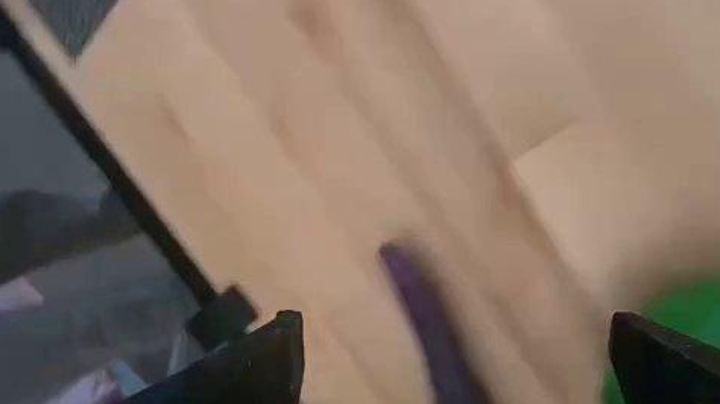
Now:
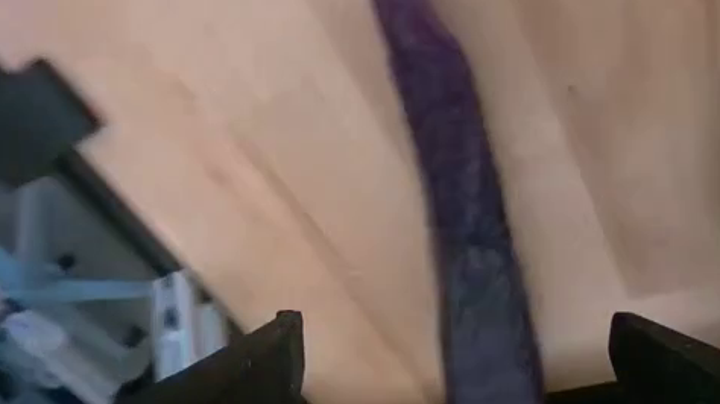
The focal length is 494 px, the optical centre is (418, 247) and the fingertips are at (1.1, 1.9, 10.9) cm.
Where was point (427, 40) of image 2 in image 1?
[414, 281]
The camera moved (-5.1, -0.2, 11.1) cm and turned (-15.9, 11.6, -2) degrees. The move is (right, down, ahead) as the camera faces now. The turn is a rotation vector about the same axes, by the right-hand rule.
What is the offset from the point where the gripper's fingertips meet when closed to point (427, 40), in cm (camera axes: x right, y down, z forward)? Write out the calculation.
Same point in image 1: (414, 281)
Lens distortion: small
With the camera's turn undone = (414, 281) rotated by (15.9, -11.6, 2) degrees = (312, 139)
Disparity in x = 312 - 427 = -115 px
Pixels from centre = 312 - 418 = -106 px
Depth = (focal length * move right - pixels from centre * move ahead) / disparity = (494 * (-5.1) - (-106) * 11.1) / (-115) = (-2519.4 - (-1176.6)) / (-115) = -1342.8 / (-115) = 11.7 cm
Right of the camera = (x - centre x) * depth / focal length = (427 - 418) * 11.7 / 494 = 0.2 cm
Down from the camera = (y - centre y) * depth / focal length = (40 - 247) * 11.7 / 494 = -4.9 cm
Offset = (right, down, depth) - fingertips = (0.2, -4.9, 11.7) - (1.1, 1.9, 10.9) = (-0.9, -6.8, 0.8) cm
Would the fingertips close on that exact spot? no
